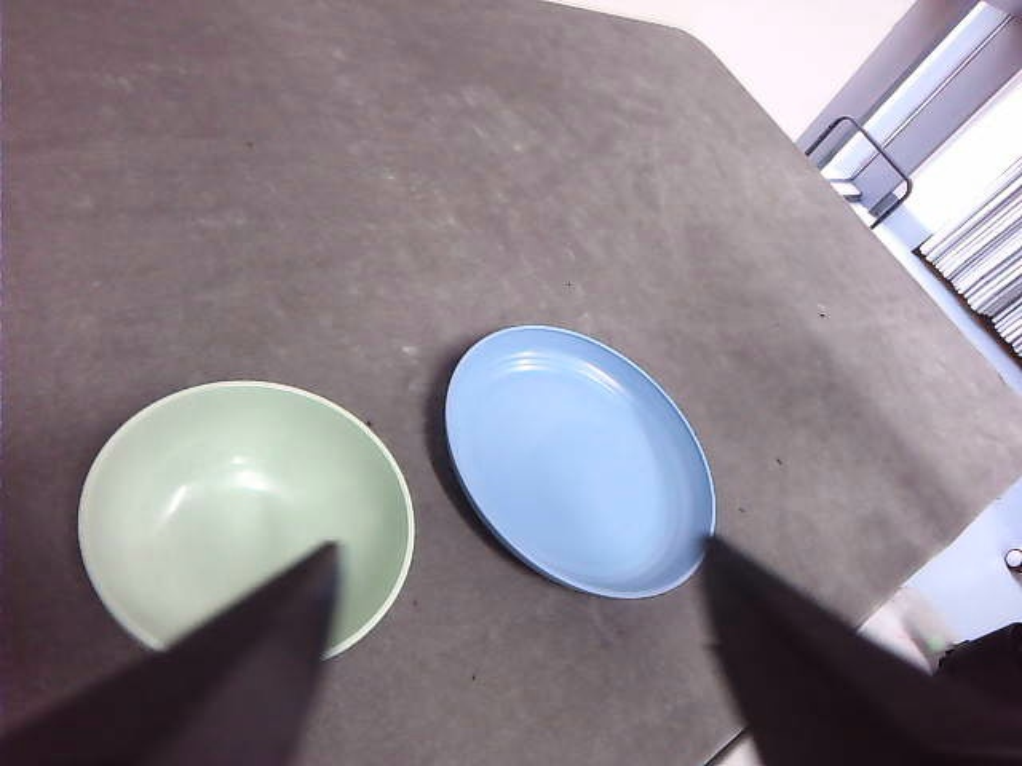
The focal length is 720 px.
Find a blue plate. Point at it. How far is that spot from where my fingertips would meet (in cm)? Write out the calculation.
Where the fingertips would meet: at (529, 557), depth ≈ 12.3 cm
Blue plate: at (580, 461), depth ≈ 48.5 cm
Ahead = object depth - fingertip depth = 48.5 - 12.3 = 36.2 cm
Right of the fingertips ≈ 3.7 cm
Down from the fingertips ≈ 2.3 cm
Straight-line distance = √(ahead² + right² + down²) = √(36.2² + 3.7² + 2.3²) = 36.5 cm
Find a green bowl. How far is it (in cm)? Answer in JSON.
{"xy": [229, 477], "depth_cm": 35.7}
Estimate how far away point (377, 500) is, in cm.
35.8
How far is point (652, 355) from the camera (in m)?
0.605
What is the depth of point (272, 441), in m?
0.363
